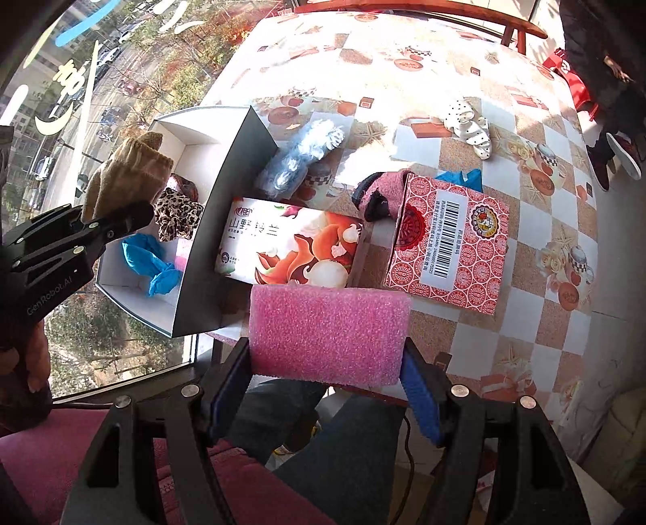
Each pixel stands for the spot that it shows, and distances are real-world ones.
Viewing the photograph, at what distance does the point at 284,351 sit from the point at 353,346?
30 mm

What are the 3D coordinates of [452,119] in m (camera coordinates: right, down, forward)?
(0.169, -0.209, 0.253)

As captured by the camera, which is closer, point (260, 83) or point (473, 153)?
point (473, 153)

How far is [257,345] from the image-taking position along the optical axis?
10.3 cm

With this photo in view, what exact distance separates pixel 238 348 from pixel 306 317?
33mm

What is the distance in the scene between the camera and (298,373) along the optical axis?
0.102 metres

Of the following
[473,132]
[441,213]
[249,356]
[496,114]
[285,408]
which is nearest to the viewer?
[249,356]

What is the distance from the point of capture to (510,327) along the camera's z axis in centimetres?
25.3

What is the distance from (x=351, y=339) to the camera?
0.100 metres

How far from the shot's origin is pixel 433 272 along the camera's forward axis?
13.9 centimetres

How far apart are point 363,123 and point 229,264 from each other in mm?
267

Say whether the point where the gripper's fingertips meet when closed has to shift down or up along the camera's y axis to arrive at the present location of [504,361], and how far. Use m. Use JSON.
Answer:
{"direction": "down", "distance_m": 0.074}

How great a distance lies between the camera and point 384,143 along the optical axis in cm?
30.3

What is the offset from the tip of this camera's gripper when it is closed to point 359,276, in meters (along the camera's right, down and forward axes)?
(0.038, -0.036, 0.158)

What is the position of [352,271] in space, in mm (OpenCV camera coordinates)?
(27, -5, 246)

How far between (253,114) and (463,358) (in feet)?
1.283

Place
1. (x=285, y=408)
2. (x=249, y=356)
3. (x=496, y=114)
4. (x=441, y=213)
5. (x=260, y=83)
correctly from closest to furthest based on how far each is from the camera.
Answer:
1. (x=249, y=356)
2. (x=441, y=213)
3. (x=496, y=114)
4. (x=260, y=83)
5. (x=285, y=408)

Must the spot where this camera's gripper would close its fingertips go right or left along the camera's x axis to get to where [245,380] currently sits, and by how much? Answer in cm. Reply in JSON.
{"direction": "left", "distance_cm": 3.5}

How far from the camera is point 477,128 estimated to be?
23.5cm

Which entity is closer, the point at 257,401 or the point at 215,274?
the point at 215,274

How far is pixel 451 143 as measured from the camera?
285 millimetres

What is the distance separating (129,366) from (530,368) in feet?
5.687

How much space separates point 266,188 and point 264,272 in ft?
0.350

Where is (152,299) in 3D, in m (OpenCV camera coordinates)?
(-0.275, 0.038, 0.326)

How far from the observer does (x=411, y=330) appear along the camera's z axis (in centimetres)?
27.8

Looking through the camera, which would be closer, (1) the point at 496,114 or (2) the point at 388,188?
(2) the point at 388,188

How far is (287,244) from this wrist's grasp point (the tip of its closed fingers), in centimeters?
14.0
